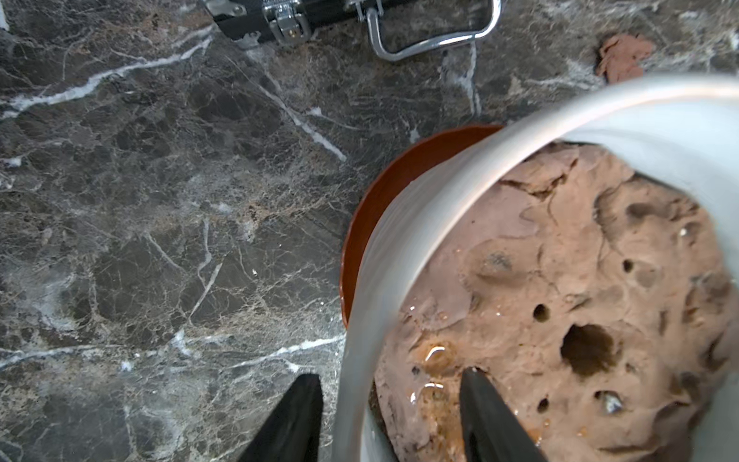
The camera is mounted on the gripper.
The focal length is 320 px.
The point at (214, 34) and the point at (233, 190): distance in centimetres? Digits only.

11.1

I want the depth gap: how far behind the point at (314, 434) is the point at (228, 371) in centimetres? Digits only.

17.0

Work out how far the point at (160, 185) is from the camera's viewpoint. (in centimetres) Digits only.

24.9

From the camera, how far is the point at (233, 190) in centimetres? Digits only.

24.9

